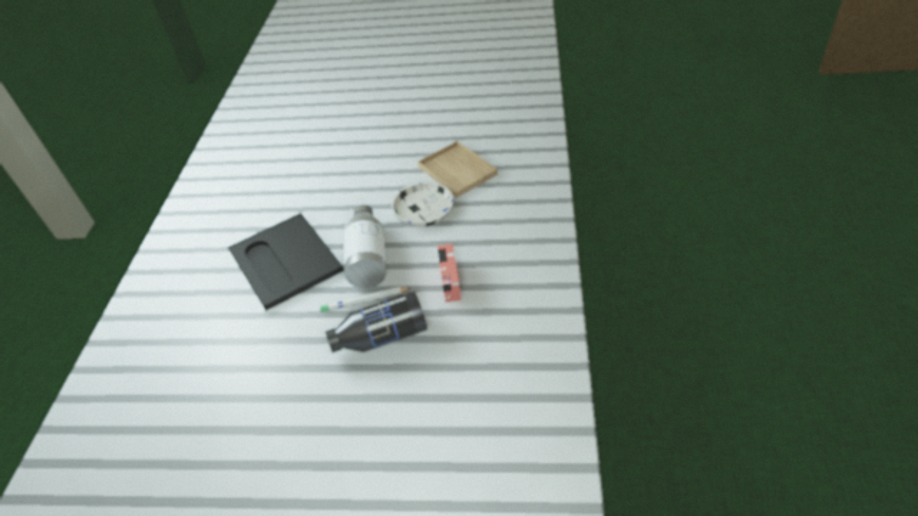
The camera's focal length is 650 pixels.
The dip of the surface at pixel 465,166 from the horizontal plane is 0°.
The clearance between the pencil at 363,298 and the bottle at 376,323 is 37 millimeters.
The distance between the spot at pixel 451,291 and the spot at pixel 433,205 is 198 millimeters.
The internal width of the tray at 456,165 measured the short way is 80 millimeters.
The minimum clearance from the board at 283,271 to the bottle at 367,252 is 10 millimeters.
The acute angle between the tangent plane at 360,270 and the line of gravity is 0°.
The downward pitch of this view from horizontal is 45°.
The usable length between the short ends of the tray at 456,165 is 105 millimeters.
